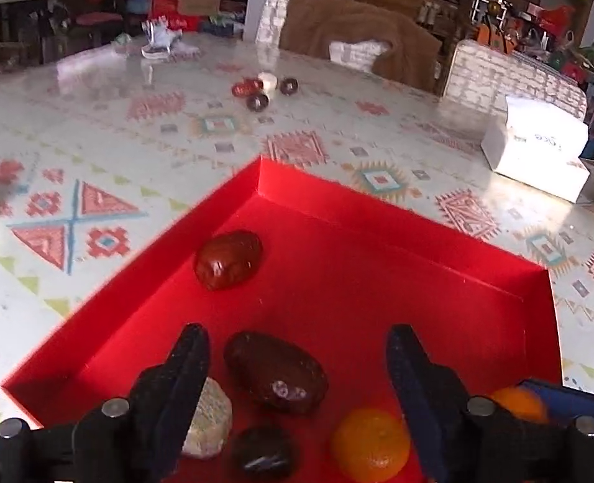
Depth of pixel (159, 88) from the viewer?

47.3 centimeters.

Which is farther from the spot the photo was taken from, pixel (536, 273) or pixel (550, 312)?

Pixel (536, 273).

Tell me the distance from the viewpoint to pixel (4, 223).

22.9 centimeters.

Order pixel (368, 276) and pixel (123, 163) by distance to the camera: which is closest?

Pixel (368, 276).

